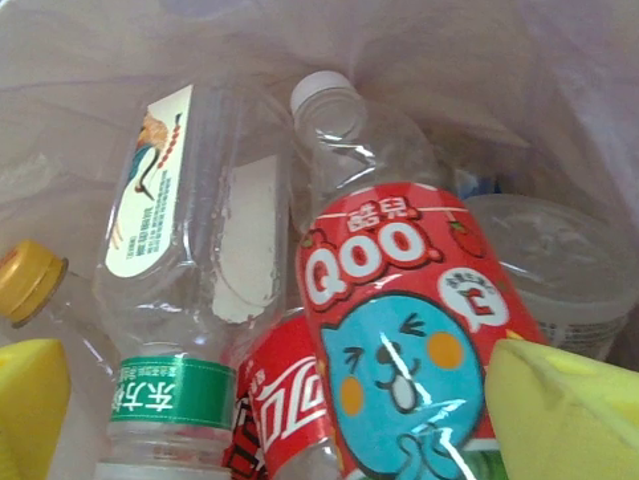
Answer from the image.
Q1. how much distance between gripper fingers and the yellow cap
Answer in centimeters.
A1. approx. 13.8 cm

